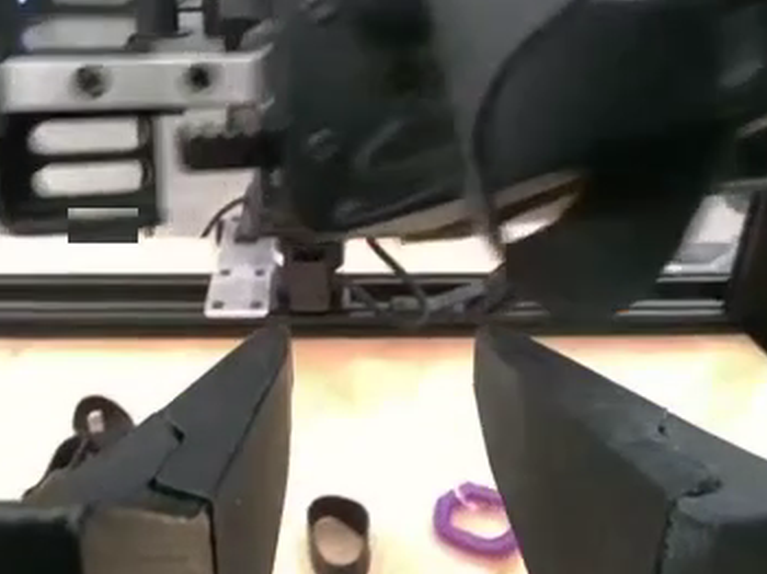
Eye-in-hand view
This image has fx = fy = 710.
Cam-frame fingertip up/down to face the small black clip near (336, 535) - down
fingertip advance needed to reach the small black clip near (336, 535) - 209 millimeters
